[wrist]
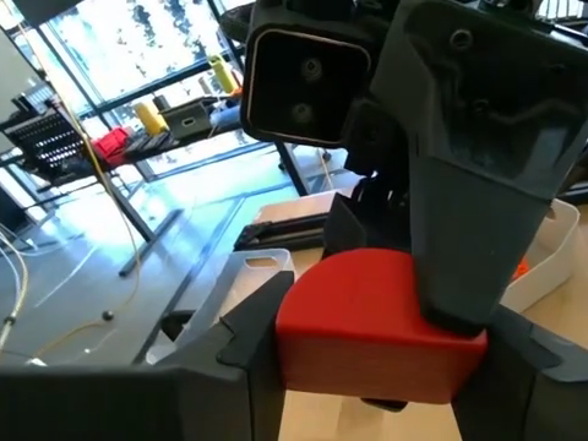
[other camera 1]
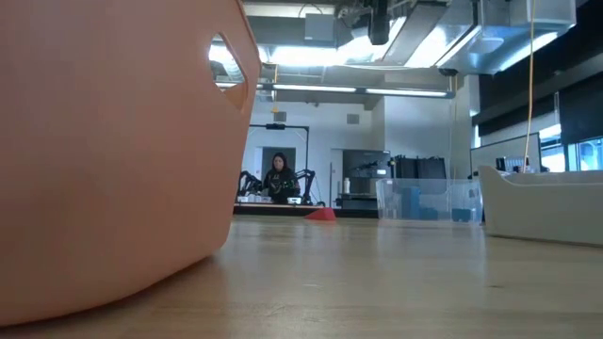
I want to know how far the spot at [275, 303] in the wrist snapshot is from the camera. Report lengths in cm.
8.4 centimeters
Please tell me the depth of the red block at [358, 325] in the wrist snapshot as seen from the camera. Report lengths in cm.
7.6 centimeters
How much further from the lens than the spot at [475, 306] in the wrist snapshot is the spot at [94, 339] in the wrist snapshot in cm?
234.4 centimeters
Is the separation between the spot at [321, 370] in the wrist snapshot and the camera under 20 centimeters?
yes
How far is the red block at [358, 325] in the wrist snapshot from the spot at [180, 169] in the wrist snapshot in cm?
436.3 centimeters
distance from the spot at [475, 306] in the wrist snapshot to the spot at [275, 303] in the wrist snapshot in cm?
4.1 centimeters
